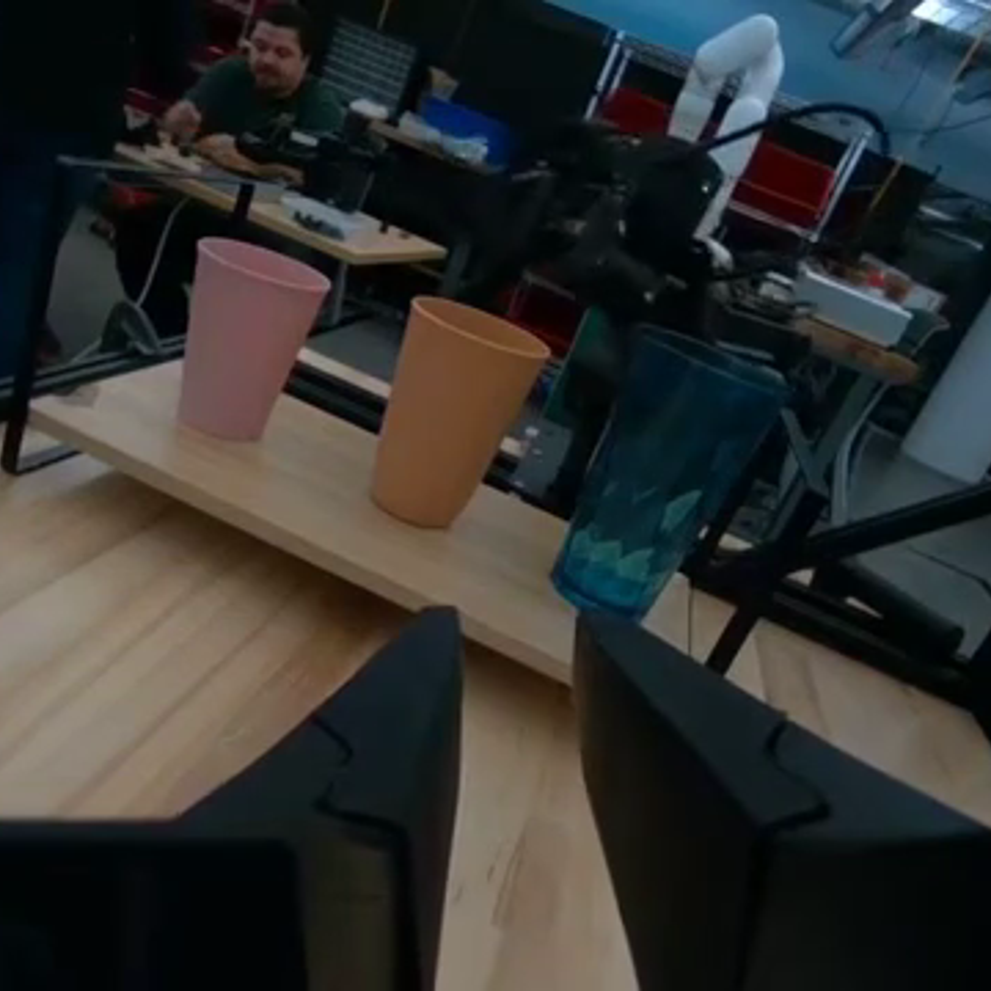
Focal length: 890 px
Query: I want to know the distance between the gripper fingertips and the orange cup near (472, 356). Answer in centimetres. Leave out the unit.
Result: 39.1
Query: Looking down the gripper's axis, how far ahead of the tips is the pink cup near (257, 287) (centimetres)? Leave out the unit.
Result: 42.4
Query: Checking alignment with the pink cup near (257, 287): does the arm go left or right?
Result: left
